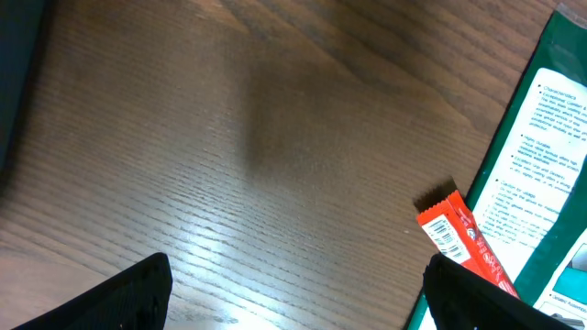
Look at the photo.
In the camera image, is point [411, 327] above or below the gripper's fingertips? In the camera image, point [411, 327] is below the gripper's fingertips.
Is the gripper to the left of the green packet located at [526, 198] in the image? yes
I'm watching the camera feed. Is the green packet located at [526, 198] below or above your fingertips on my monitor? In the image, the green packet located at [526, 198] is above the fingertips.
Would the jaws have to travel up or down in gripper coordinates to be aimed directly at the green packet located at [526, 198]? Move down.
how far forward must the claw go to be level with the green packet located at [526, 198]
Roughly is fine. That'd be 10 centimetres.
